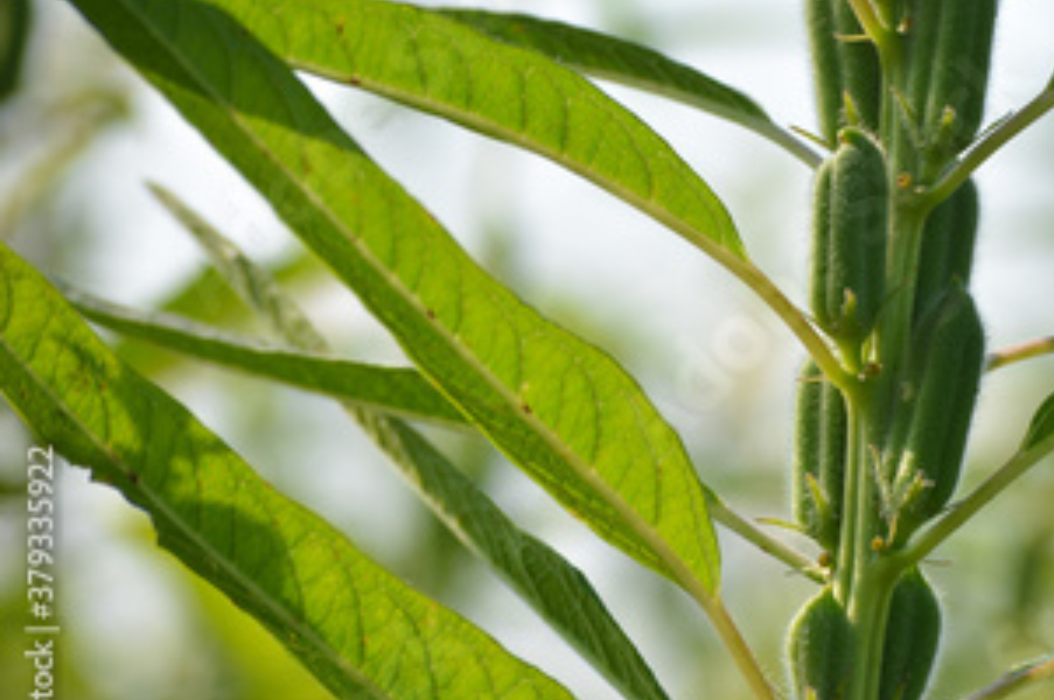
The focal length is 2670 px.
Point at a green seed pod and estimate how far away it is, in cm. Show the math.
Pixel: (940, 407)
Opposite edges: (908, 533), (964, 288)
Size in pixels = sqrt((964 - 908)^2 + (533 - 288)^2) = 251 px
True size: about 2.6 cm
Depth = focal length * true size / size in pixels = 2670 * 2.6 / 251 = 27.7 cm
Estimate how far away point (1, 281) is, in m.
0.25
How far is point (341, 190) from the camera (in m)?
0.25
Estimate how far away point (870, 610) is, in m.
0.28
